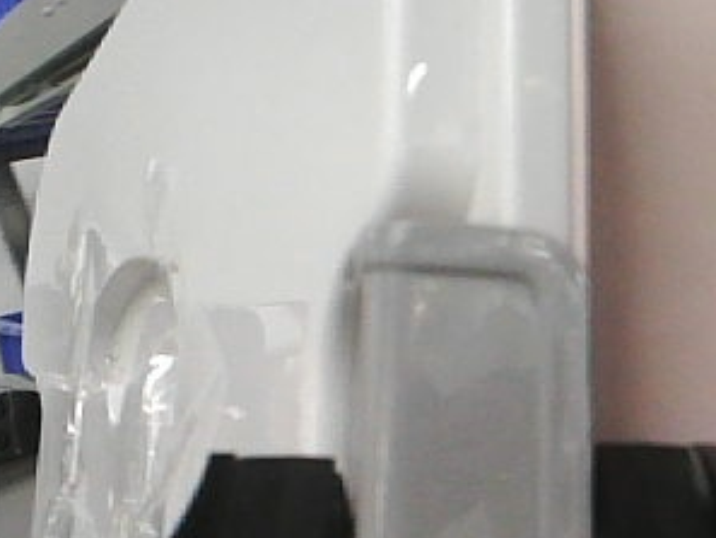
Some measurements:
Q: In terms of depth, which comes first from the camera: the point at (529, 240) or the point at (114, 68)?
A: The point at (529, 240)
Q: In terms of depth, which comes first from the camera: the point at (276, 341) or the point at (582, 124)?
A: The point at (582, 124)
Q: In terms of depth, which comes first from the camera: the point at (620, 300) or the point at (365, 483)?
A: The point at (365, 483)
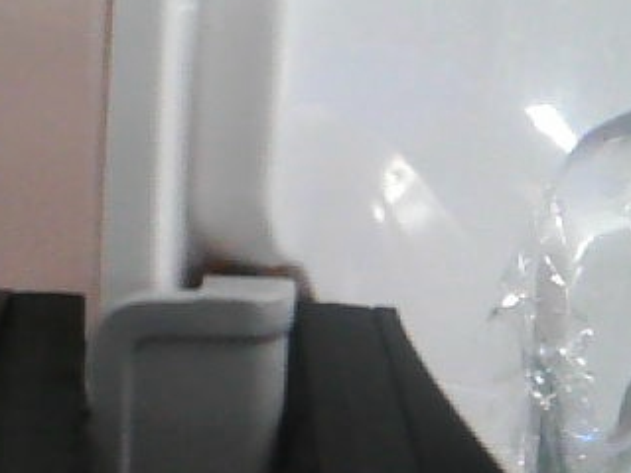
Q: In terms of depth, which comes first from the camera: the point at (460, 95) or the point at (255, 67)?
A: The point at (255, 67)
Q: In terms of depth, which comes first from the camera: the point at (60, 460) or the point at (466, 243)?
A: The point at (60, 460)
